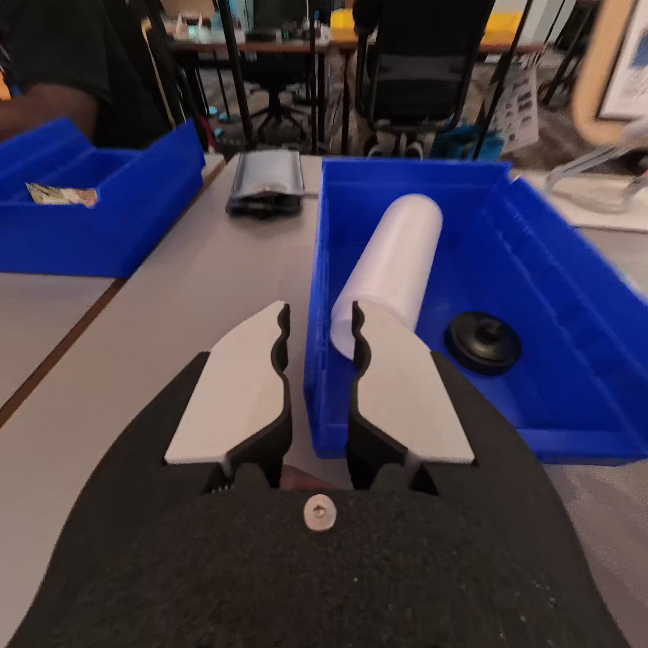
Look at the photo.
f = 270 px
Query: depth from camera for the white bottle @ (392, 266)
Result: 9.3 inches
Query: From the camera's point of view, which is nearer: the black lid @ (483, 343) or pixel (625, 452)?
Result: Pixel (625, 452)
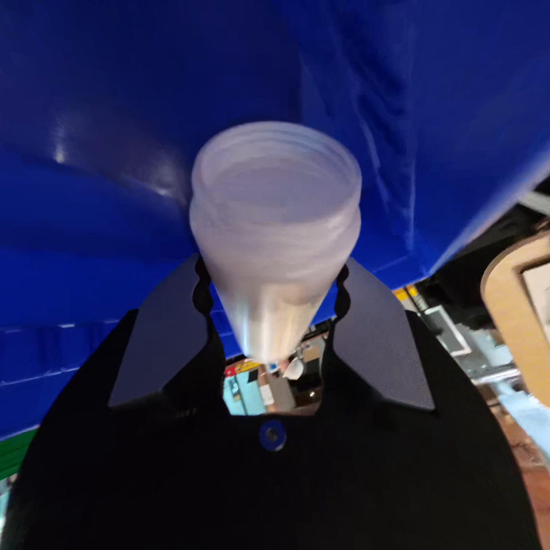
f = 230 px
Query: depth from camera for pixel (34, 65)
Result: 3.0 inches
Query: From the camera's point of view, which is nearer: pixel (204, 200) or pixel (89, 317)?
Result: Pixel (204, 200)
